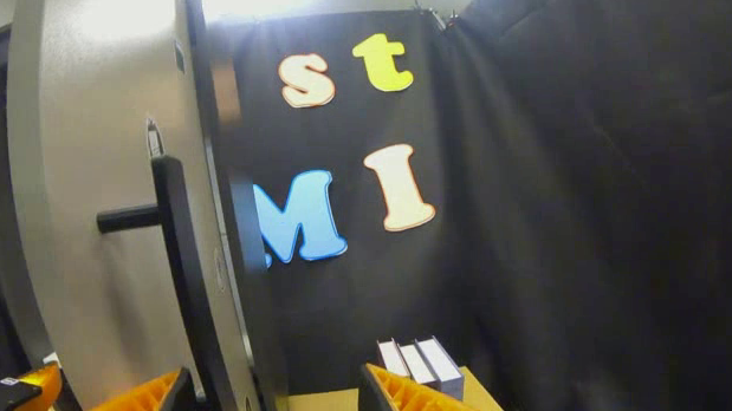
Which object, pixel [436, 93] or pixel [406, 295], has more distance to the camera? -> Pixel [436, 93] is the farther one.
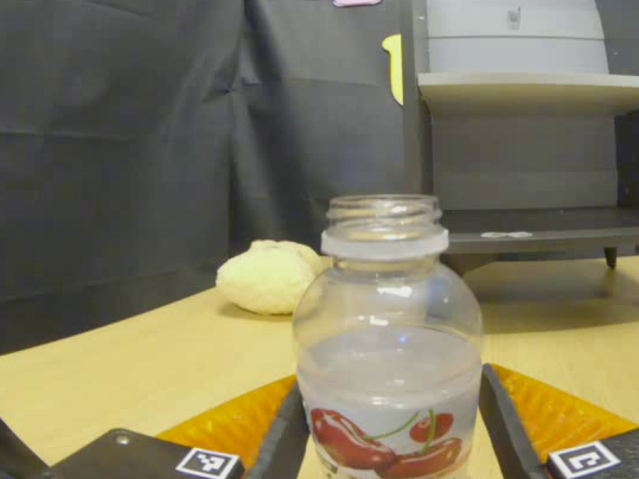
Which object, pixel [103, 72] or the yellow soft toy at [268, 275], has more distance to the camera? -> Pixel [103, 72] is the farther one.
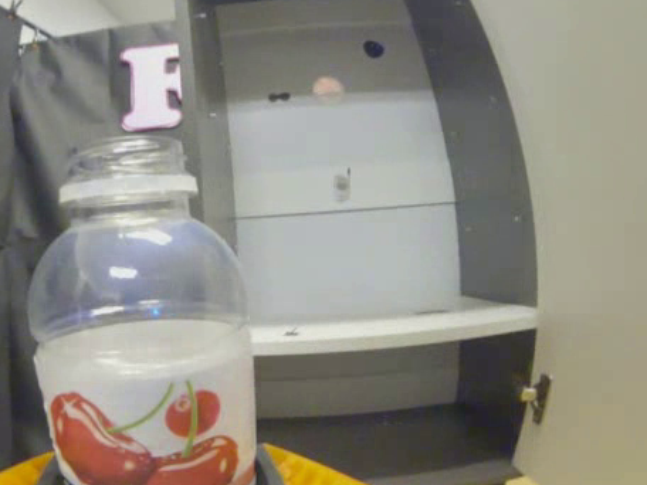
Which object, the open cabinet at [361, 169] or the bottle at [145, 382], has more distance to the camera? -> The open cabinet is the farther one.
